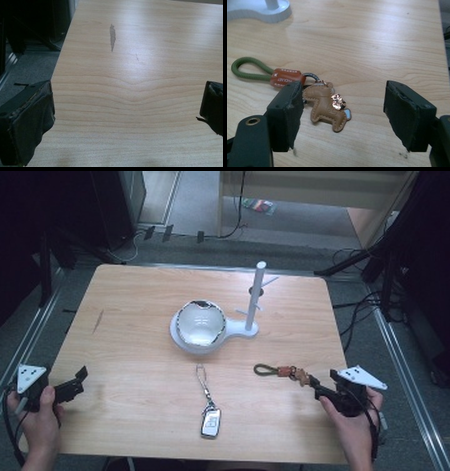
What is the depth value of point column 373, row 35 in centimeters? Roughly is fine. 24
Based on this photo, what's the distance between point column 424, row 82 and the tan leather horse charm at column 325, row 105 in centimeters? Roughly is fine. 12
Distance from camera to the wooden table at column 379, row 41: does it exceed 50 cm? No.
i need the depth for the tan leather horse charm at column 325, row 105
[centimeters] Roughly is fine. 16
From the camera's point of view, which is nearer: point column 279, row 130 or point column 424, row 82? point column 279, row 130
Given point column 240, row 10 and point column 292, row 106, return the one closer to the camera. point column 292, row 106
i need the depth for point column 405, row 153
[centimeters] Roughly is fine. 14
